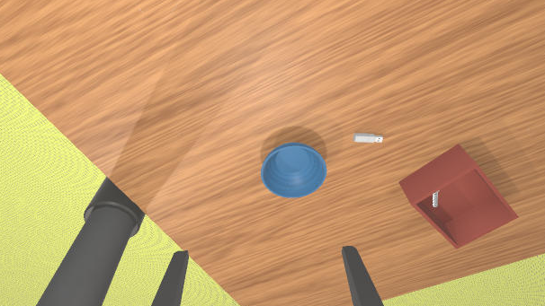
how far away is the bowl at column 293, row 170 from the camera in this shot
[A] 81.6cm
[B] 51.2cm
B
Tell me how much more distant the spot at column 89, row 175 is than the bolt at column 435, row 199.
[A] 59.5cm
[B] 107.2cm
B
Which is at less depth: the bin at column 458, row 200 or the plug at column 367, row 137?
[A] the bin
[B] the plug
B
From this vantage point, how far off is the spot at column 499, row 278?
[A] 476.1cm
[B] 218.3cm
[C] 100.1cm
[D] 45.9cm
B
What's the distance to the spot at column 275, row 39 from the camera position?
[A] 117.3cm
[B] 68.7cm
[C] 23.6cm
[D] 40.2cm
D
Is the spot at column 442, row 143 less than 30cm out from the lens?
[A] Yes
[B] No
B
